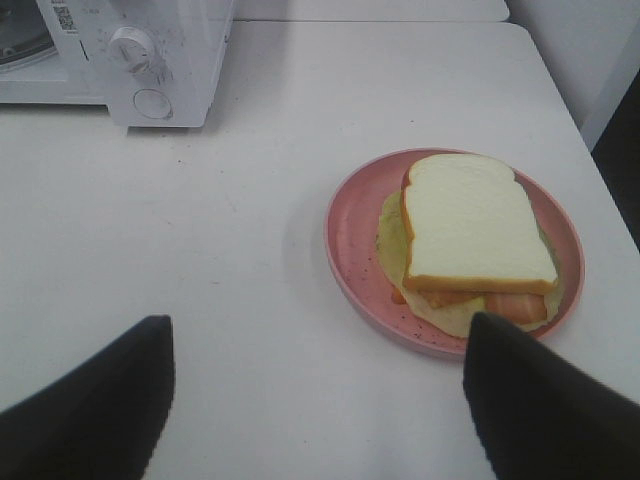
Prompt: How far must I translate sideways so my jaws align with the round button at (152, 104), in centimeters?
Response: 15.7 cm left

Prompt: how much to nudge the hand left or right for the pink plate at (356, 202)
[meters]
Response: 0.040 m right

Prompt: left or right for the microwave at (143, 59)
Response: Left

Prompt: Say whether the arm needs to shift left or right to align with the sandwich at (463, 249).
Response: Right

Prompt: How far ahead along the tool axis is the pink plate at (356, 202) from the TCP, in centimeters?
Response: 32.9 cm

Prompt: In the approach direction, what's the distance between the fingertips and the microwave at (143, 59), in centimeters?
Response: 36.3 cm

